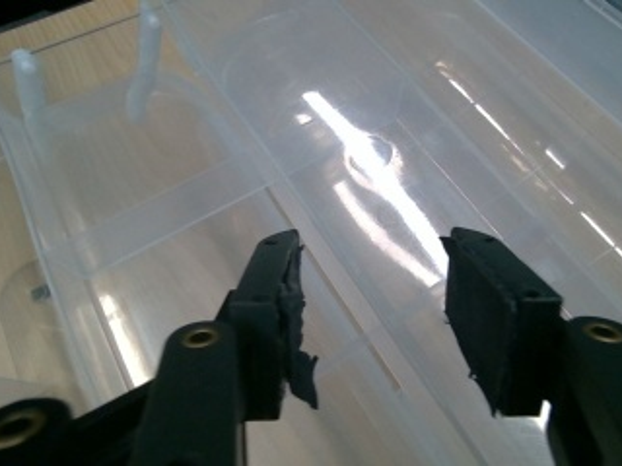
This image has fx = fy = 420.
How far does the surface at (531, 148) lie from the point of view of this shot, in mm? Depth: 340 mm.
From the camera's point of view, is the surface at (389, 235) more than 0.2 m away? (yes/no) yes
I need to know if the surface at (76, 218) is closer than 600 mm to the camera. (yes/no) yes
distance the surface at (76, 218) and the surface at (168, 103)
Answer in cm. The distance is about 12.4 cm.
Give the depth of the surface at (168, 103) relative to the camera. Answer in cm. 37.9 cm.
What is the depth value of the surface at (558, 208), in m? 0.314 m, roughly.
